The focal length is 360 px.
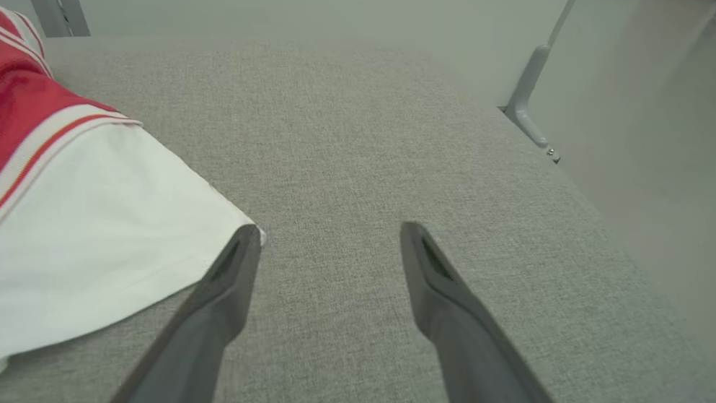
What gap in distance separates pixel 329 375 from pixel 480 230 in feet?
0.395

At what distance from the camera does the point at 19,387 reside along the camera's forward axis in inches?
4.49

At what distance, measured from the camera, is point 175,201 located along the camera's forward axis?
6.93 inches

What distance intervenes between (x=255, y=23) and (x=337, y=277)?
633 millimetres

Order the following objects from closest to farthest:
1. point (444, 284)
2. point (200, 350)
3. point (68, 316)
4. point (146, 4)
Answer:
point (200, 350) < point (444, 284) < point (68, 316) < point (146, 4)

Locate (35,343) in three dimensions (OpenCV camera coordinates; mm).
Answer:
(-121, 54, 118)

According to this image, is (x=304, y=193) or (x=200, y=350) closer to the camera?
(x=200, y=350)

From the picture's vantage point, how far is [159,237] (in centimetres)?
16.1

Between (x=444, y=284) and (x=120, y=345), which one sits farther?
(x=120, y=345)

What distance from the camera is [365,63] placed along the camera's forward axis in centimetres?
35.1

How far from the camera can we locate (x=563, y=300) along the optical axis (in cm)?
19.1

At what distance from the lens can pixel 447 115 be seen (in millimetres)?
306

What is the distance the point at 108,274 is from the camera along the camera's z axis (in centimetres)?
14.5

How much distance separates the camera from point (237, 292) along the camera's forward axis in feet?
0.263

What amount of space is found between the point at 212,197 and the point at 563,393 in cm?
18.6

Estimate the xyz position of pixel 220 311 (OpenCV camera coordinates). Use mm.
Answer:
(-30, 24, 75)

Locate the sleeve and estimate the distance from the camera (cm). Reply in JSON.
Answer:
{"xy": [71, 250], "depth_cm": 14.7}

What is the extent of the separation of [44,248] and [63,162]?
0.149 feet
